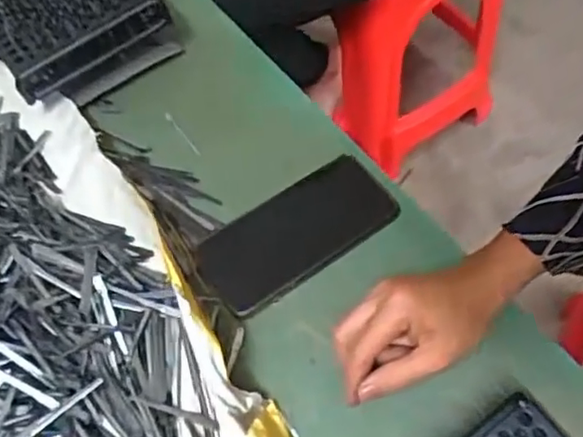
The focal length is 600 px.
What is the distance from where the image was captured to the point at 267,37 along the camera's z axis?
0.99 metres

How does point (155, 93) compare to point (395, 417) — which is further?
point (155, 93)

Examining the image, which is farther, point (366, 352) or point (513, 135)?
point (513, 135)

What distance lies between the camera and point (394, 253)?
0.50m

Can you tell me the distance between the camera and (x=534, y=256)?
1.353 feet

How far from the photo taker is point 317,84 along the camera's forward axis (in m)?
1.15

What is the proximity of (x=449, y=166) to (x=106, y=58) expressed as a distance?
0.85 metres

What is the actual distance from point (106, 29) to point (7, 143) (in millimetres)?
139

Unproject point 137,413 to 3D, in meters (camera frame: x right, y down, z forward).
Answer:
(-0.107, 0.137, 0.424)

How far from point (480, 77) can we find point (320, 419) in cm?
97.7

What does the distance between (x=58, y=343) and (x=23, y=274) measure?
0.06 metres

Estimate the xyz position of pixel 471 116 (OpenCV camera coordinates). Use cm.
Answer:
(39.7, -22.5, 130.5)

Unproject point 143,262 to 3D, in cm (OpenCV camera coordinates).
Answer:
(-12.0, 3.6, 49.6)

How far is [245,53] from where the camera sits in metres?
0.64

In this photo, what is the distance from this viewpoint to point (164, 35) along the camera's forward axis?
605 mm

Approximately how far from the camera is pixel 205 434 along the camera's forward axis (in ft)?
1.36

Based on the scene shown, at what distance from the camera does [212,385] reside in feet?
1.26

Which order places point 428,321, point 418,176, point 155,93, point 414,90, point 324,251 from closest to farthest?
point 428,321 < point 324,251 < point 155,93 < point 418,176 < point 414,90

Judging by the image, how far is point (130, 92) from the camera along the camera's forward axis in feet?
1.99

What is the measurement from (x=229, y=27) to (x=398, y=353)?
0.41 meters

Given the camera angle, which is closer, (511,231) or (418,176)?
(511,231)

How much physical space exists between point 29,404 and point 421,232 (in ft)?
1.04

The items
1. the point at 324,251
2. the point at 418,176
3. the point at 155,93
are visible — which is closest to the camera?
the point at 324,251
